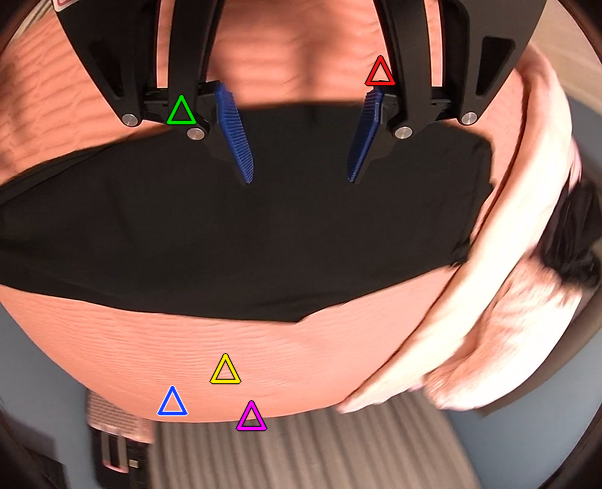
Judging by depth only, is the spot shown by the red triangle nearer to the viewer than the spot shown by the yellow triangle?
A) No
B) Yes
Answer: B
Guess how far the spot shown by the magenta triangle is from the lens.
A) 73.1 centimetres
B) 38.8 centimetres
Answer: A
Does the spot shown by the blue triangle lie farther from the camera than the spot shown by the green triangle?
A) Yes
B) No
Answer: A
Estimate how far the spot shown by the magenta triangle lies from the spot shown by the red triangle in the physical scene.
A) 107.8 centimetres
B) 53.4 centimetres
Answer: A
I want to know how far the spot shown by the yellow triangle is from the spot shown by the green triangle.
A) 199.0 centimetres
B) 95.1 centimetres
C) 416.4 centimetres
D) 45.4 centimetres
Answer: D
